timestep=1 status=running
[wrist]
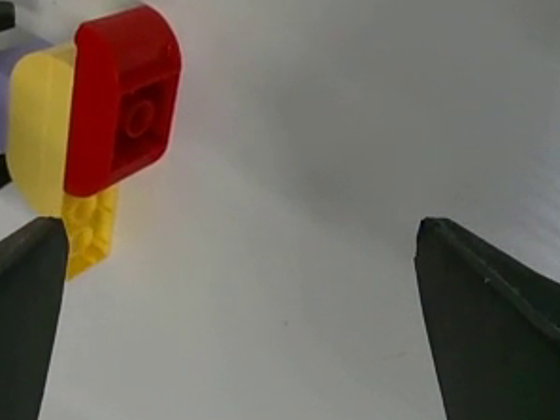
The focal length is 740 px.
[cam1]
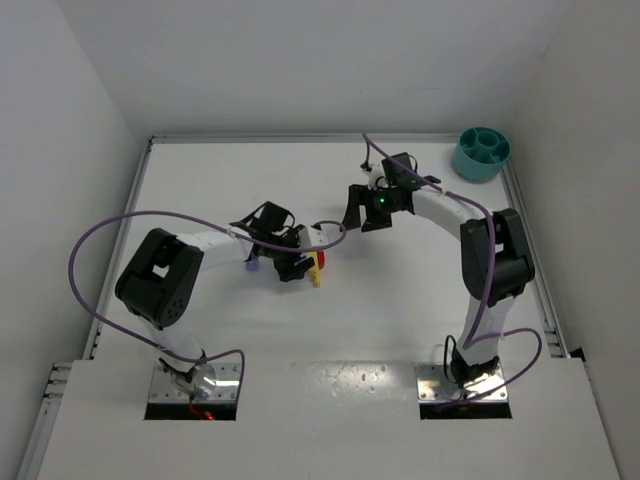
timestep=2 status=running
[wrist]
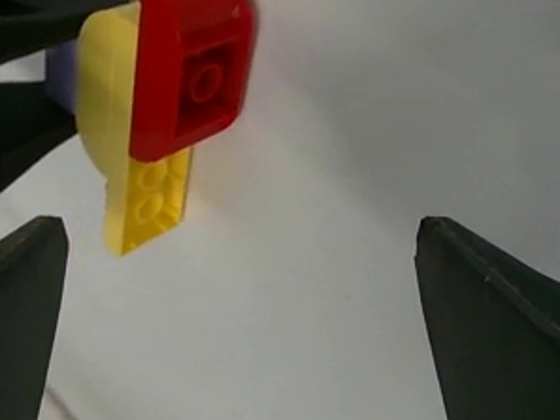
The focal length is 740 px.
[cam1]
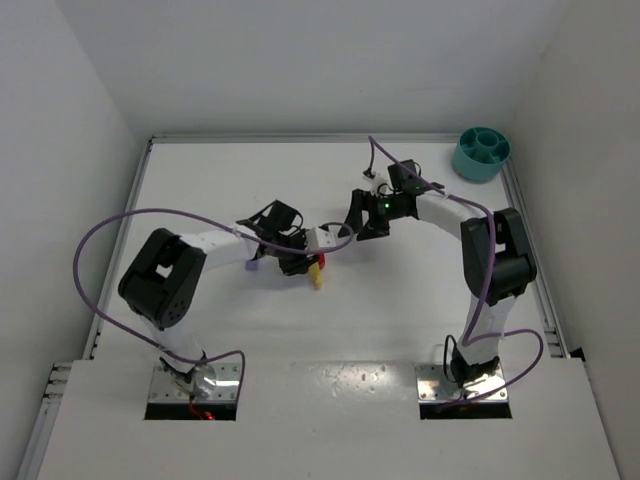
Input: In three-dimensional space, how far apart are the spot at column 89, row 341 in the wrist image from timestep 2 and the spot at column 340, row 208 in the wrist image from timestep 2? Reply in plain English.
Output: My estimate is 199 mm.
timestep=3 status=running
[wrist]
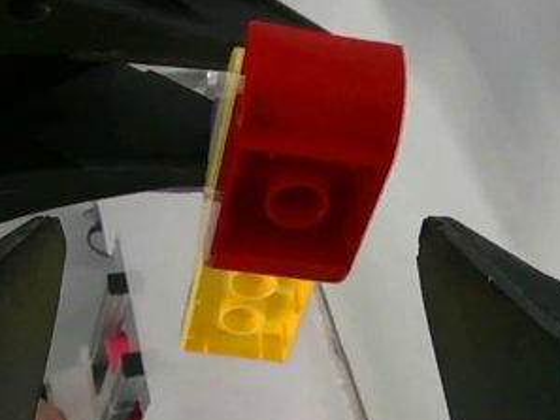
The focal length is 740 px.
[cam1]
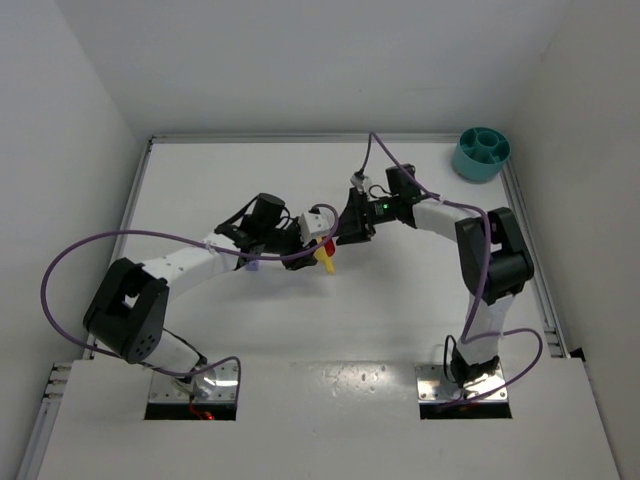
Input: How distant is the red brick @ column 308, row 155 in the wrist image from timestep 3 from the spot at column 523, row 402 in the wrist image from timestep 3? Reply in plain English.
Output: It's about 64 mm.
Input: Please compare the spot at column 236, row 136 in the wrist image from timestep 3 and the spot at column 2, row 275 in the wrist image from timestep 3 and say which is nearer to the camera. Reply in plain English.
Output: Closer: the spot at column 2, row 275 in the wrist image from timestep 3
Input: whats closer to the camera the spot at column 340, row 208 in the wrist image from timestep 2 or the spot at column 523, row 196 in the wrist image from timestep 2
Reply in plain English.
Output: The nearer one is the spot at column 523, row 196 in the wrist image from timestep 2.
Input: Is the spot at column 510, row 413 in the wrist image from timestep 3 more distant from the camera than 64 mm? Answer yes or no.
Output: yes
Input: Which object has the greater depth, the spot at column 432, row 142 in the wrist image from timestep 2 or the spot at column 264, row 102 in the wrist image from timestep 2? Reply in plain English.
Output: The spot at column 264, row 102 in the wrist image from timestep 2, I'd say.
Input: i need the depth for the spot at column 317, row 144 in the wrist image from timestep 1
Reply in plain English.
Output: 229 mm from the camera.
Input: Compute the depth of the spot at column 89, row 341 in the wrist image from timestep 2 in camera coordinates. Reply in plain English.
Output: Close to 386 mm.
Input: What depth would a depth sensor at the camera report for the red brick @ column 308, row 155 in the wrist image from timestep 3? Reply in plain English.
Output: 145 mm from the camera.
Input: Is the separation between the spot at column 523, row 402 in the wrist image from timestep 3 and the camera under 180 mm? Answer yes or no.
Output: yes
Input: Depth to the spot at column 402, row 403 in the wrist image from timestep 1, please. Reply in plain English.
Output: 252 mm, roughly.
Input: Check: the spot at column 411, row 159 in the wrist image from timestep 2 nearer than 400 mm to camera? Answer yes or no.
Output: yes
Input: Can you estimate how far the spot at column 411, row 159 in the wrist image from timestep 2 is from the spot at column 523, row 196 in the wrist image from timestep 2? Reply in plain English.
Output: About 33 mm.
